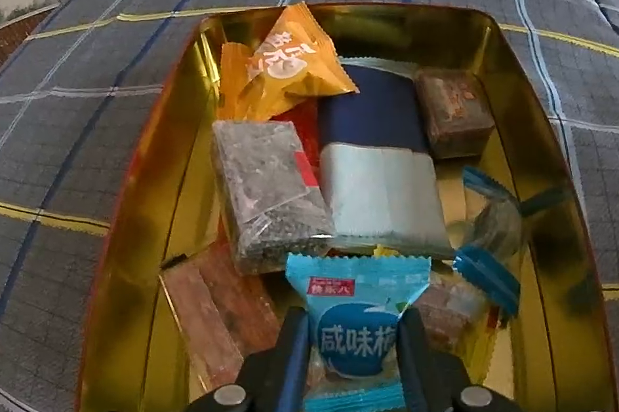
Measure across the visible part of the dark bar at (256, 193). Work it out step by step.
Actual span ≈ 3.2 cm
Edge pixels: (224, 200), (306, 183)
Span in the image = √((306 − 224)² + (200 − 183)²) = 84 px
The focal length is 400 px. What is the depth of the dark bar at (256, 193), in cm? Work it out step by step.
Distance from the camera = focal length × actual span / span in the image = 400 × 3.2 / 84 = 15.2 cm
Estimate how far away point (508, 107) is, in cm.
19.5
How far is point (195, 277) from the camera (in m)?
0.15
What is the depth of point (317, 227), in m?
0.15
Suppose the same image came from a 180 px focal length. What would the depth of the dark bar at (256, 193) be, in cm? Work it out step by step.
Distance from the camera = focal length × actual span / span in the image = 180 × 3.2 / 84 = 6.9 cm
